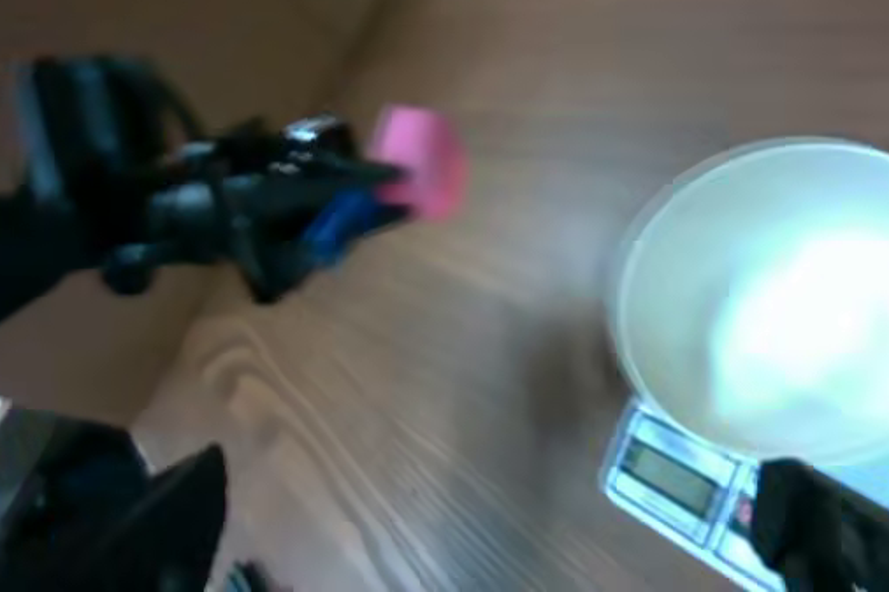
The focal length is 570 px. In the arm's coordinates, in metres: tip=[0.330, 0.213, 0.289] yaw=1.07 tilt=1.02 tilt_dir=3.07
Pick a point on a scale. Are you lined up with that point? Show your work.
Scale: pixel (677, 483)
Spot straight below the gripper: (795, 537)
Offset right in the image: about -0.058 m
Offset up in the image: about 0.030 m
Image right, in the arm's axes = (cos(yaw), sin(yaw)) = (cos(1.07), sin(1.07)) = (0.480, 0.877)
Image up, in the arm's axes = (-sin(yaw), cos(yaw)) = (-0.877, 0.480)
Move = offset right * image right + offset up * image up = -0.058 * (0.480, 0.877) + 0.030 * (-0.877, 0.480) = (-0.054, -0.036) m
Target = tip + move = (0.330, 0.213) + (-0.054, -0.036) = (0.276, 0.177) m
Length of the move = sqrt((-0.054)^2 + (-0.036)^2) = 0.065 m
Lined up (within 0.02 m)? 0.065 >= 0.02, so no
